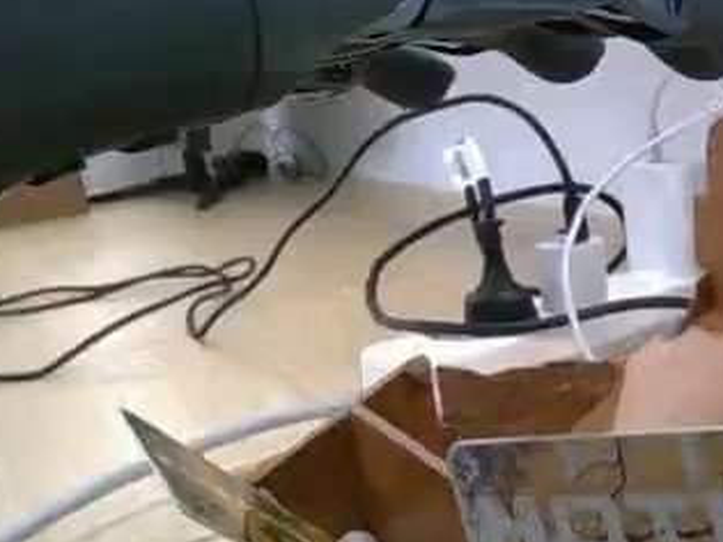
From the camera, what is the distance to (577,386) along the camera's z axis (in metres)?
0.27

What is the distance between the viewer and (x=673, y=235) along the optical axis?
0.51 meters

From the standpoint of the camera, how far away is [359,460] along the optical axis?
9.65 inches

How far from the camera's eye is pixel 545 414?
270 millimetres

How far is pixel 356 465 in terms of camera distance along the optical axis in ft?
0.81

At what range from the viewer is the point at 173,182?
1.50m

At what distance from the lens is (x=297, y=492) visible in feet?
0.80

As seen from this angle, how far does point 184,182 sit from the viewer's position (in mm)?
1491
